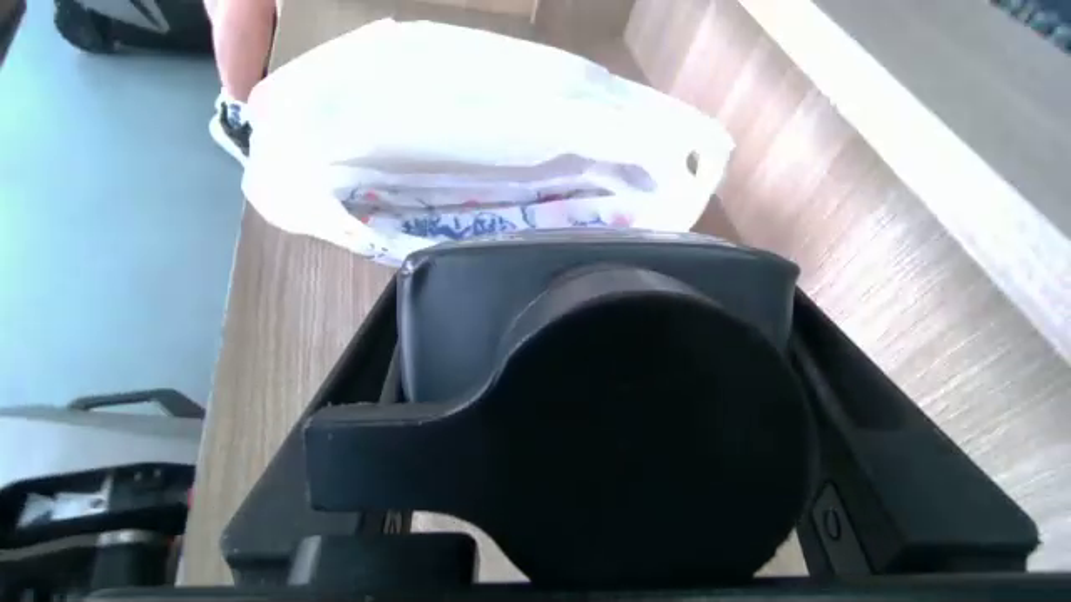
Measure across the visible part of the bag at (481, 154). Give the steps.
Physical span ≈ 36.2 cm
Edge pixels: (252, 116), (712, 193)
Span in the image = √((712 - 252)² + (193 - 116)²) = 466 px
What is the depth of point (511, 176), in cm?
54.2
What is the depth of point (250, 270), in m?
0.418
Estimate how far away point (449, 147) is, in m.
0.513
